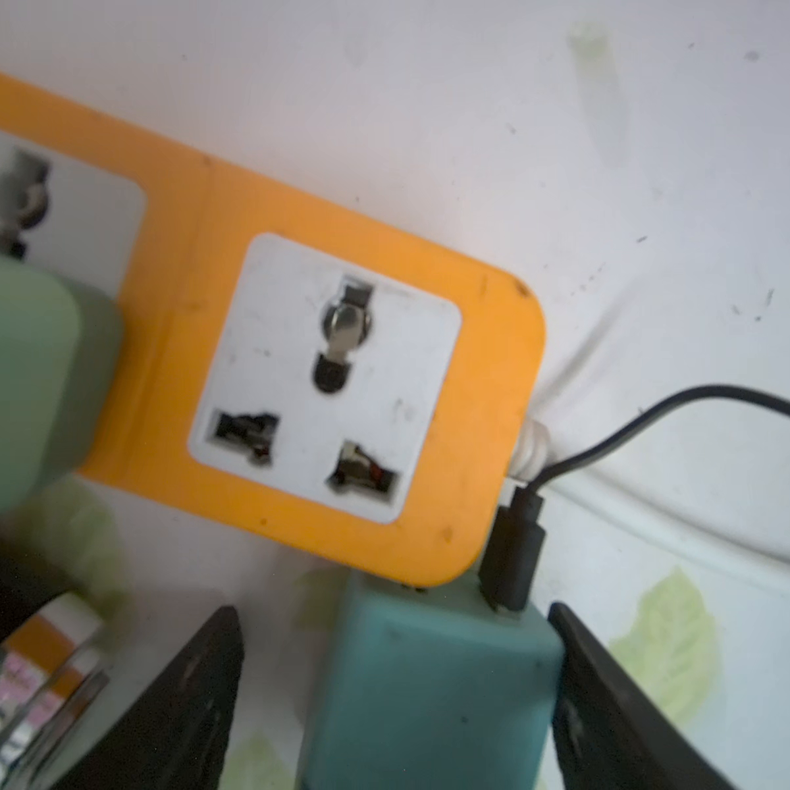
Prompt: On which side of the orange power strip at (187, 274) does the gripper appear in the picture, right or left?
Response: right

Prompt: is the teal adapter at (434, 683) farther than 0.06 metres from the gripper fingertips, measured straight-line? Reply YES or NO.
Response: NO

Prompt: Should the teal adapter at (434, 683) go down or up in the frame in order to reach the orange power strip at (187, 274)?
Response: up

